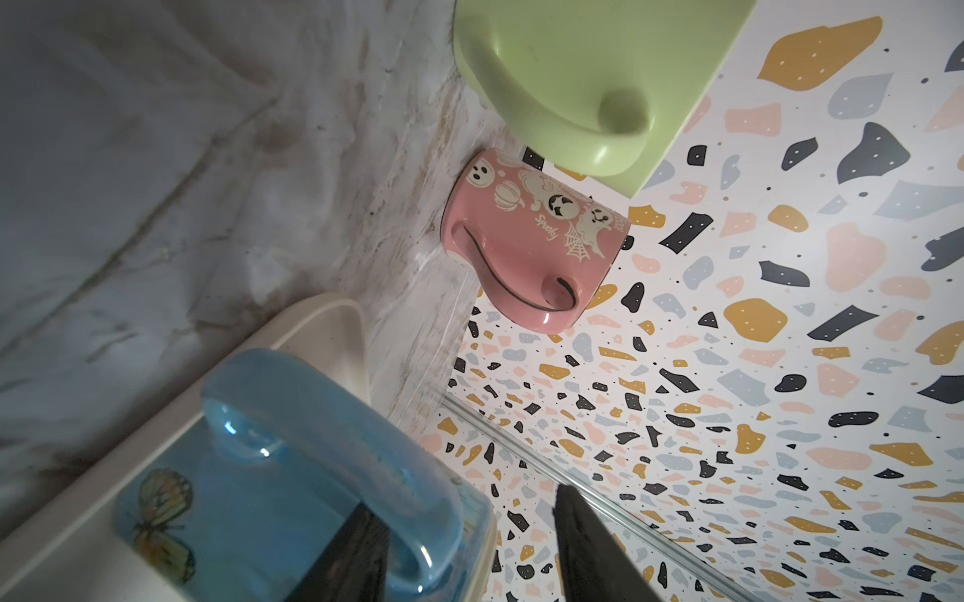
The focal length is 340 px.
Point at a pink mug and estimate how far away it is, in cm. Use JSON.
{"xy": [537, 237], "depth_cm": 22.4}
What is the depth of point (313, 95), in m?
0.104
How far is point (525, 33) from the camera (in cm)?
13.0
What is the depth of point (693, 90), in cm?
11.4
